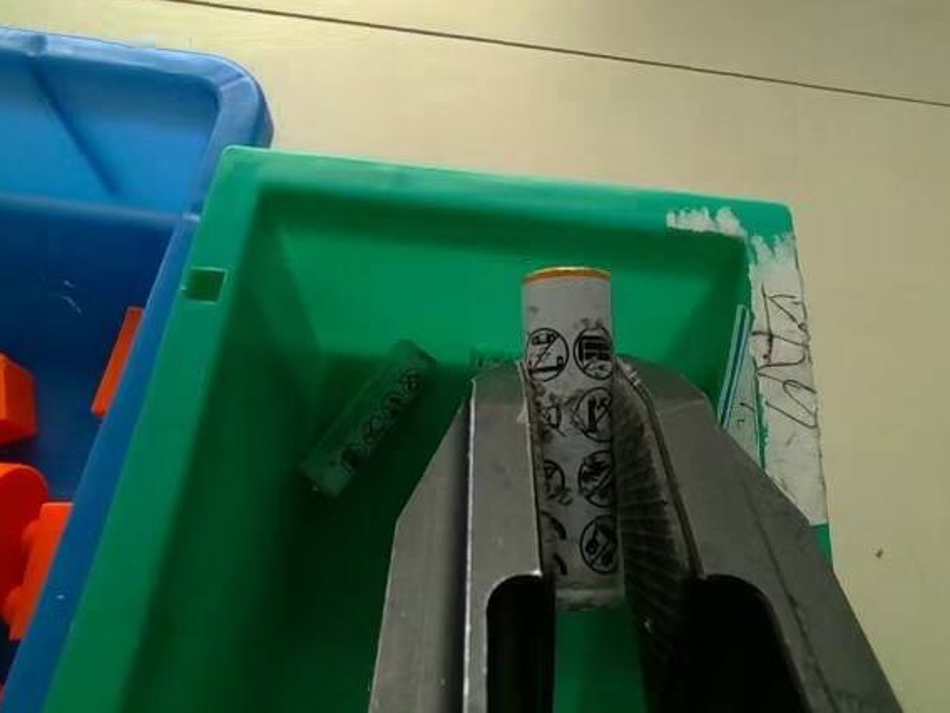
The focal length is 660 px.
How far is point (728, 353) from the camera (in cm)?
13.1
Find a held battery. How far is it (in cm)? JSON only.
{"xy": [569, 429], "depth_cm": 8.9}
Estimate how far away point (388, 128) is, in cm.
24.5
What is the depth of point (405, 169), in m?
0.135
